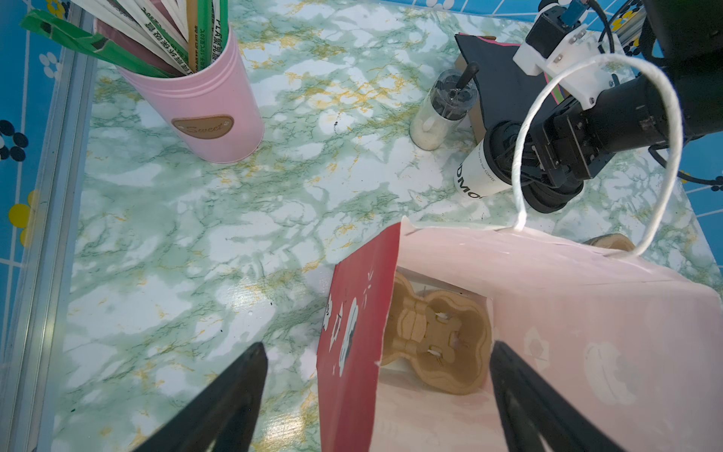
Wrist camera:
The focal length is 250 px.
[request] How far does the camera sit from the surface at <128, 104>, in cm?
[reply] Looks like 34.5 cm.
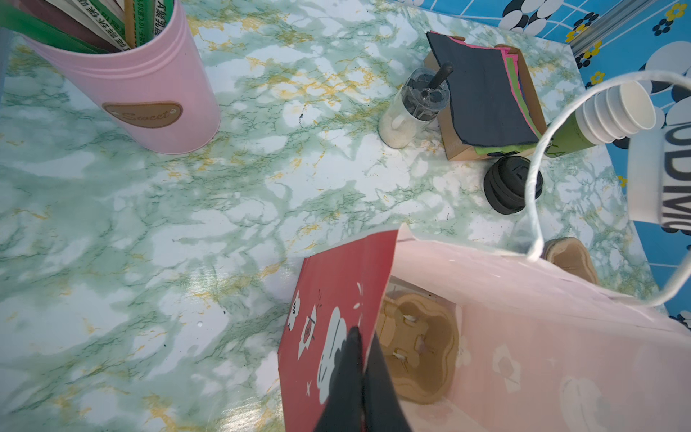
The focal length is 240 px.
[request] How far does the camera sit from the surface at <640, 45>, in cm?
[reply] Looks like 60.9 cm.
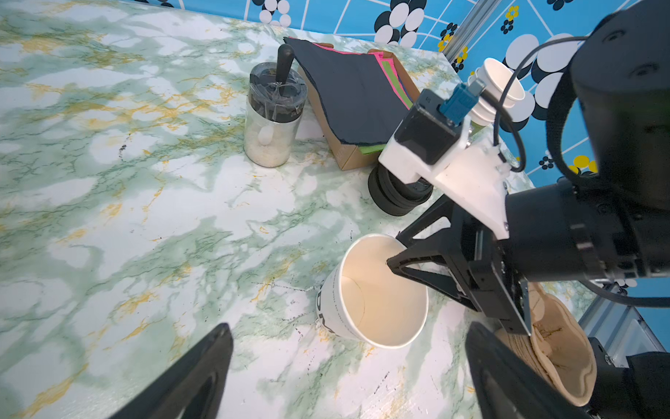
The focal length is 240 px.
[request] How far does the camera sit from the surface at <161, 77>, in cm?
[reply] Looks like 33.8 cm.
